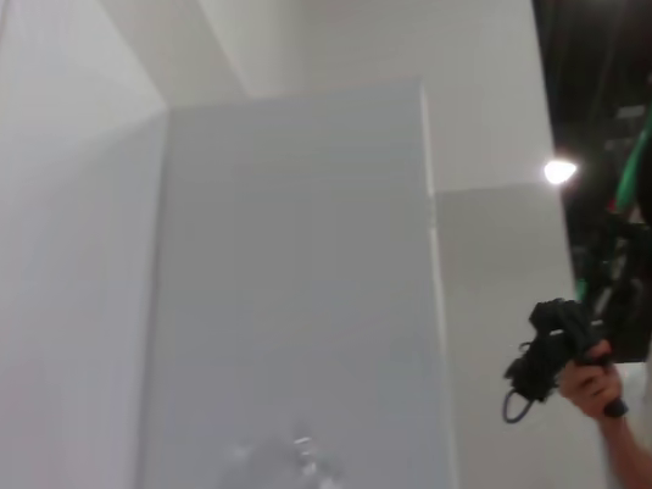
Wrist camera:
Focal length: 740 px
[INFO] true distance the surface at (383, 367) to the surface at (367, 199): 9 in
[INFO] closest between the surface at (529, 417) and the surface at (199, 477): The surface at (199, 477)
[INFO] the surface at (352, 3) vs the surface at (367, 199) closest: The surface at (367, 199)
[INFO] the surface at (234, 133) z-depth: 44 in
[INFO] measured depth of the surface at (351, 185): 41 in
